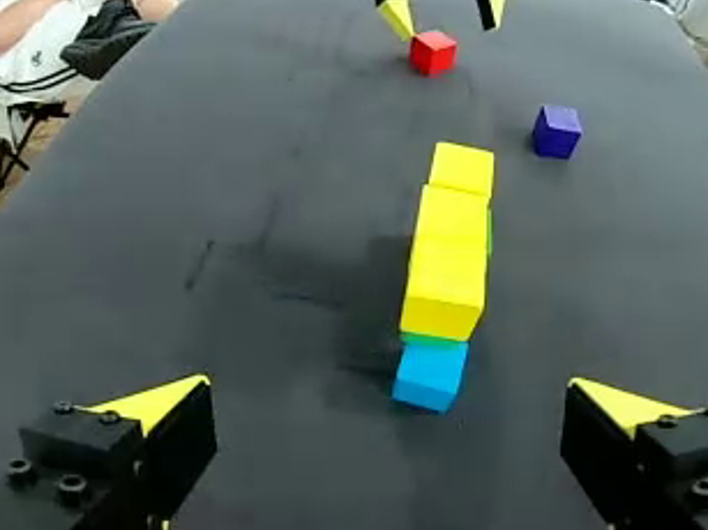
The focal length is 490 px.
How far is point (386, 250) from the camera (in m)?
0.31
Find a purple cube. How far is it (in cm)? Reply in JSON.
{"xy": [556, 130], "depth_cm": 36.5}
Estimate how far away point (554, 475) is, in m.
0.22
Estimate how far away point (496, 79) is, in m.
0.45
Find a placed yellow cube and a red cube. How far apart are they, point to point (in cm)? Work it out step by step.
Placed yellow cube: at (453, 215), depth: about 21.7 cm
Red cube: at (434, 49), depth: about 42.7 cm
Offset across the image: about 14.9 cm
Depth offset = 42.7 - 21.7 = 21.0 cm
Distance = sqrt(offset across the image^2 + depth offset^2) = sqrt(14.9^2 + 21.0^2) = 25.7 cm
